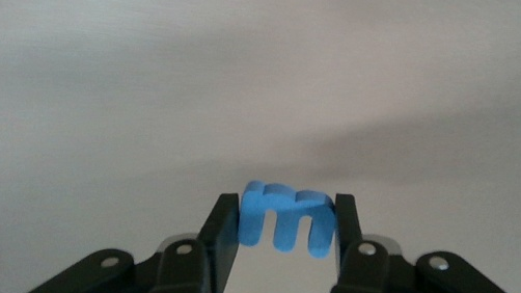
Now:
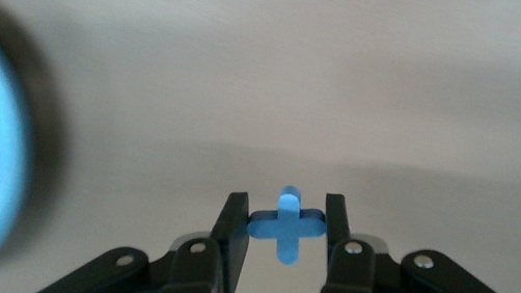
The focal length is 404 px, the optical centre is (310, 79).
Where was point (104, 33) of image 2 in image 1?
out of view
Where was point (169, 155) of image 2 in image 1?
[32, 199]
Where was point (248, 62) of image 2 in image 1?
[66, 81]
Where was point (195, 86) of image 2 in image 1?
[26, 122]
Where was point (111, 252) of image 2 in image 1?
on the gripper
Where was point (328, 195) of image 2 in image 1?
on the gripper
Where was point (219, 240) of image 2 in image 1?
on the gripper
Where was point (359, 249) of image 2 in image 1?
on the gripper
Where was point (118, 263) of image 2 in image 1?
on the gripper
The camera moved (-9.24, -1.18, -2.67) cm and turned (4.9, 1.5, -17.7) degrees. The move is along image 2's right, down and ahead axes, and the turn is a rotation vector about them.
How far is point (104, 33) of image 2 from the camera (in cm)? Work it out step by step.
Same point in image 1: out of view, so can't triangulate
Depth ≈ 23.5 cm
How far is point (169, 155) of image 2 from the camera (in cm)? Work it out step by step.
Same point in image 1: (32, 199)
Lens distortion: small
With the camera's turn undone = (32, 199) rotated by (-4.9, -1.5, 17.7) degrees = (-20, 143)
Parallax in x = -20 − 169 = -189 px
Pixels from centre = -20 − 310 = -330 px
Depth = (focal length × move right − pixels from centre × move ahead) / parallax = (404 × (-9.24) − (-330) × (-2.67)) / (-189) = (-3732.96 − 881.1) / (-189) = -4614.06 / (-189) = 24.4 cm
